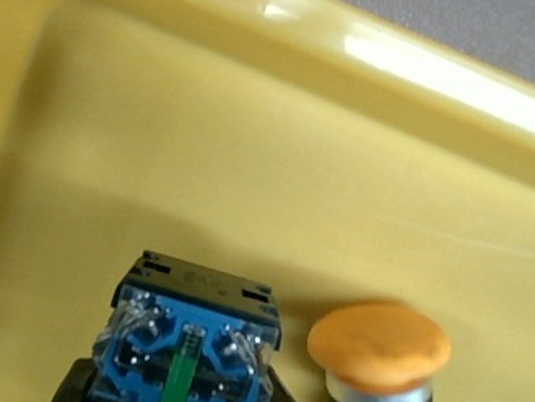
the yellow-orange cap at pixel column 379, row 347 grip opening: 32 millimetres
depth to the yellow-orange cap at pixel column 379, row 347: 169 millimetres
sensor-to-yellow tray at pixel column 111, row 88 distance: 184 millimetres
